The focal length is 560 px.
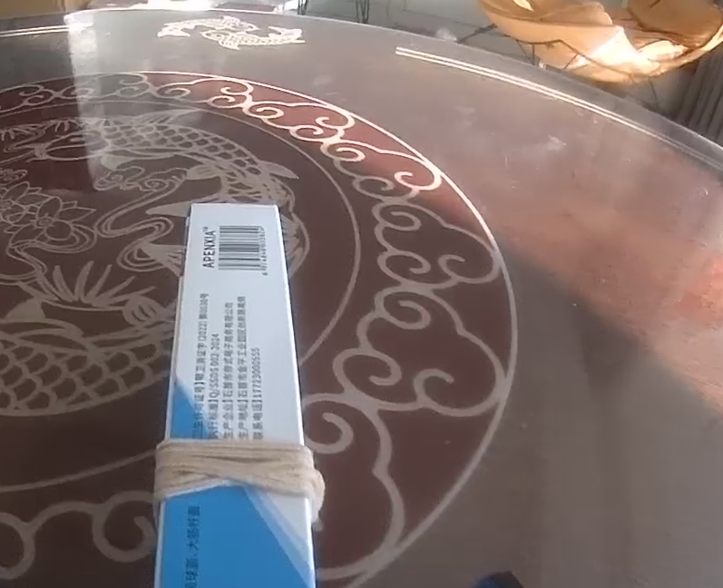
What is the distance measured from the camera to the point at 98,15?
1.435ft

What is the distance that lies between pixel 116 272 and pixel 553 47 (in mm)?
1796

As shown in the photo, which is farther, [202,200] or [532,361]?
[202,200]

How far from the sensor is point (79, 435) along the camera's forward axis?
0.12 metres

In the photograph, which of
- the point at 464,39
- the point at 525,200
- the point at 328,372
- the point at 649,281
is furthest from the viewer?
the point at 464,39

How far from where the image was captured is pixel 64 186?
20.6 cm

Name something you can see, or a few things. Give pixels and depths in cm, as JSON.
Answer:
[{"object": "blue-and-white box", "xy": [235, 519], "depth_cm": 8.1}]

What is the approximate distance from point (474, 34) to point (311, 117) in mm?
2188

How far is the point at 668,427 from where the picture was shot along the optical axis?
0.541ft

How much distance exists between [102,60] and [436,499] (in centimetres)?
35.1

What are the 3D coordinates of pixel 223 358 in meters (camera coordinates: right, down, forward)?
(-0.028, 0.013, 0.109)

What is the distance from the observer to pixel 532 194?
0.851 feet

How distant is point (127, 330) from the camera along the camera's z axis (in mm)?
151

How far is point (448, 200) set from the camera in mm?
236

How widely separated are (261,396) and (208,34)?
1.229 feet

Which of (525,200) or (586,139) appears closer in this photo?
(525,200)

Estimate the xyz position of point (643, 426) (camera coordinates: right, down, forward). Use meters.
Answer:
(0.094, 0.036, 0.163)

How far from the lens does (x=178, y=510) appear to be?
8.0 cm
